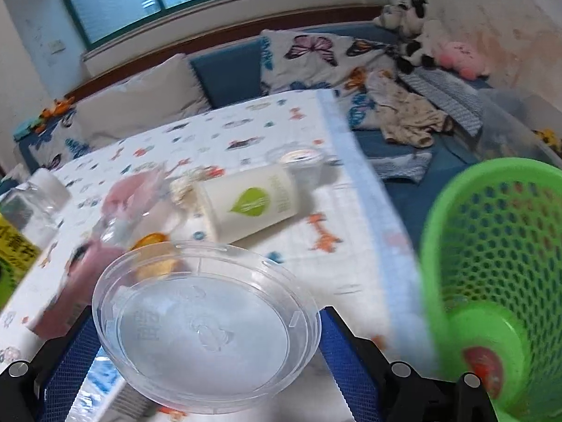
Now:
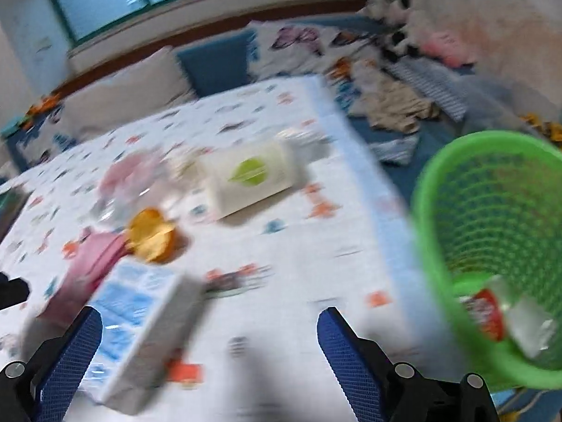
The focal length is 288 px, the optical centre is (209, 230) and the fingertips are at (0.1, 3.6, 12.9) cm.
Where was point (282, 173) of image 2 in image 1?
[285, 201]
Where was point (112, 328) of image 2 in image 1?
[104, 359]
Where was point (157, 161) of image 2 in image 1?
[162, 179]
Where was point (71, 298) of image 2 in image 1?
[69, 316]
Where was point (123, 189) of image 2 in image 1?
[125, 210]
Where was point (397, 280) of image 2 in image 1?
[398, 324]
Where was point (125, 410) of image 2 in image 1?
out of view
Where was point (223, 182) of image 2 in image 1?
[221, 214]
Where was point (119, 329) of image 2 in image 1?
[111, 361]
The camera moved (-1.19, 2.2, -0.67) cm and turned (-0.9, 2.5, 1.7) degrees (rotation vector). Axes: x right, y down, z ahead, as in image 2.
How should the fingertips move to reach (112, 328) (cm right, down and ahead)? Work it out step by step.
Same point in image 1: (104, 359)
Lens distortion: too large to triangulate
Depth by eye ~ 18.0 cm
Right of the camera ~ -6.6 cm
Down from the camera ~ 6.6 cm
Offset = (right, down, depth) - fingertips = (-6.6, 6.6, 18.0) - (0.1, 3.6, 12.9) = (-6.7, 3.0, 5.1) cm
Is that point where the fingertips would close? no
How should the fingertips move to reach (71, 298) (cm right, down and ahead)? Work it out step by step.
Same point in image 1: (69, 316)
Lens distortion: too large to triangulate
Depth by eye ~ 24.5 cm
Right of the camera ~ -13.0 cm
Down from the camera ~ 6.4 cm
Offset = (right, down, depth) - fingertips = (-13.0, 6.4, 24.5) - (0.1, 3.6, 12.9) = (-13.1, 2.8, 11.6) cm
Is that point where the fingertips would close? no
